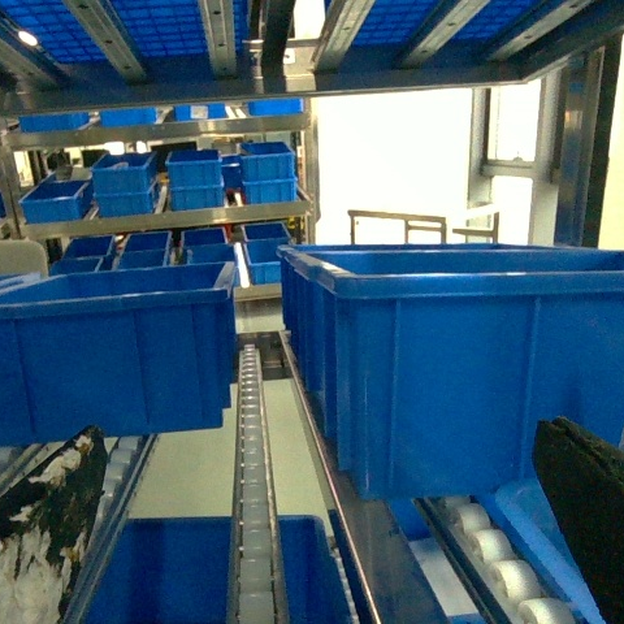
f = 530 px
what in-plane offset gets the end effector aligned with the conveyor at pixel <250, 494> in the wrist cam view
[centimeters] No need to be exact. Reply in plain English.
To face the conveyor at pixel <250, 494> head-on, the hand should translate 3 cm left and 31 cm down.
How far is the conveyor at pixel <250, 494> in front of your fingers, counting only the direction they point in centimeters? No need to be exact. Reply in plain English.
Measured along the approach axis, the fingertips are short of the conveyor at pixel <250, 494> by 26 cm.
